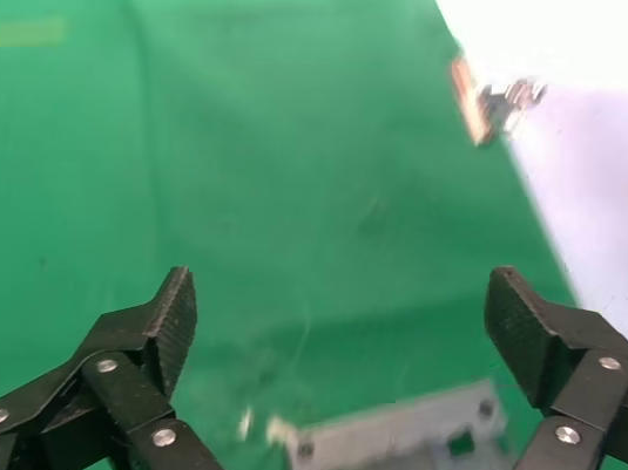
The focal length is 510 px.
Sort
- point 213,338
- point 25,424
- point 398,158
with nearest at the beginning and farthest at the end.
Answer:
1. point 25,424
2. point 213,338
3. point 398,158

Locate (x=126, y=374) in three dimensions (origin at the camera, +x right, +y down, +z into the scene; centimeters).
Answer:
(-3.6, 2.7, 9.8)

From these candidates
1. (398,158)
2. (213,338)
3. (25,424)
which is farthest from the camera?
(398,158)

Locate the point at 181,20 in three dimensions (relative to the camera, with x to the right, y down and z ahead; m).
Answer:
(-0.096, -0.156, 0.378)

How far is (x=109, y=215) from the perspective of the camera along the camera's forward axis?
303 millimetres

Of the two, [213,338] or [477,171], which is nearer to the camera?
[213,338]

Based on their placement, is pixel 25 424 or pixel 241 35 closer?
pixel 25 424

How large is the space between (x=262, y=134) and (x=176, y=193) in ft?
0.229

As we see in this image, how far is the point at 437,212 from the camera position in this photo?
0.330 metres

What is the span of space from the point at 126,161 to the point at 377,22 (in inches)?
8.50

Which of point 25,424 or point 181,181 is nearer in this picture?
point 25,424

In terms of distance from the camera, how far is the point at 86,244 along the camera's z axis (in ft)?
0.963

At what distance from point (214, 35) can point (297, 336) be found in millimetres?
229

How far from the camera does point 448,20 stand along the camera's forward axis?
411 millimetres

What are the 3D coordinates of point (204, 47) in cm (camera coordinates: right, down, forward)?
(-7.7, -13.2, 36.8)

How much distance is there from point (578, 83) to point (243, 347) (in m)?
0.326

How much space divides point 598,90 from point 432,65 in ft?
0.439

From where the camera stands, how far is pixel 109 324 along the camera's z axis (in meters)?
0.119

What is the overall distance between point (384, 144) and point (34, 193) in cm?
22.0

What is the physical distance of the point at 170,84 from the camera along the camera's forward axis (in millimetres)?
350

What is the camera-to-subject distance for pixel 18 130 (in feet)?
1.054

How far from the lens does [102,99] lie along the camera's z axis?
339mm

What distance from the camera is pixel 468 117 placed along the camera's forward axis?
368 millimetres
